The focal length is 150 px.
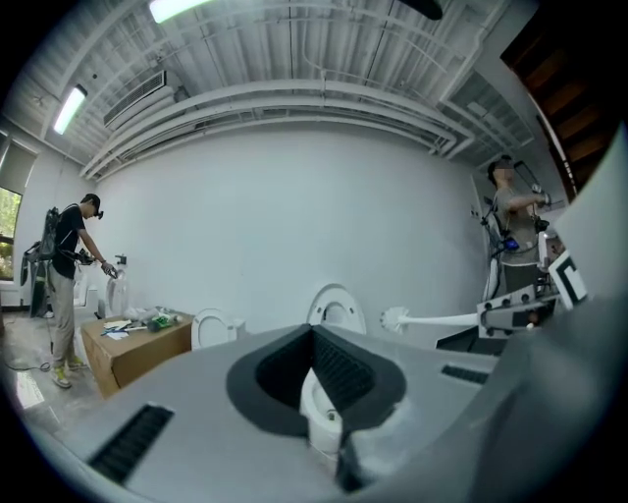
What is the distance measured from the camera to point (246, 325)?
3.450 ft

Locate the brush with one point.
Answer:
(394, 319)

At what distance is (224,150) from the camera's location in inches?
48.15

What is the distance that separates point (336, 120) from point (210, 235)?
5.228 ft

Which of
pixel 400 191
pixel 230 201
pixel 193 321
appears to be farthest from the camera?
pixel 400 191

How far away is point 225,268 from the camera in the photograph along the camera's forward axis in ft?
3.583

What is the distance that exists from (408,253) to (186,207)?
6.906 ft

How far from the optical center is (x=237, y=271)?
1095mm

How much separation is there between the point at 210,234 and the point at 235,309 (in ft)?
2.193

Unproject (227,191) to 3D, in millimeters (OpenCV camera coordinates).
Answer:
(-770, -544, 1168)

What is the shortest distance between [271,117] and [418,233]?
1.841m

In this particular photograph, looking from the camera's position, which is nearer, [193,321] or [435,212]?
[193,321]

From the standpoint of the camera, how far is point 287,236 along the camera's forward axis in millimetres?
1145

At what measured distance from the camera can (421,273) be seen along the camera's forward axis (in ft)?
3.856

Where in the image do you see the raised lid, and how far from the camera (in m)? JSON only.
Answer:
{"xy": [334, 307], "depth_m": 1.025}

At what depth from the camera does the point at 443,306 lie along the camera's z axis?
1.155 metres

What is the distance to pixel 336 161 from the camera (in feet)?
4.127

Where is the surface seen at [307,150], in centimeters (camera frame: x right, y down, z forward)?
(-5.0, -96.7, 125.8)

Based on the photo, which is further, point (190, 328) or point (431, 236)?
point (431, 236)
